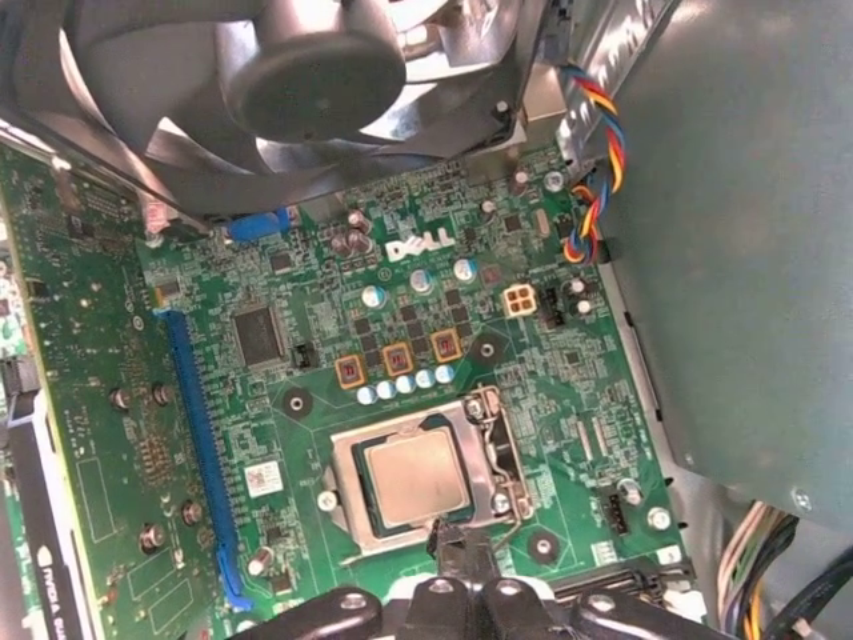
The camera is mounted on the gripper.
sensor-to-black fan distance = 10.1 cm
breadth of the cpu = 3.3 cm
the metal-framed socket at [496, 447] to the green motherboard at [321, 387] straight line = 7.0 cm
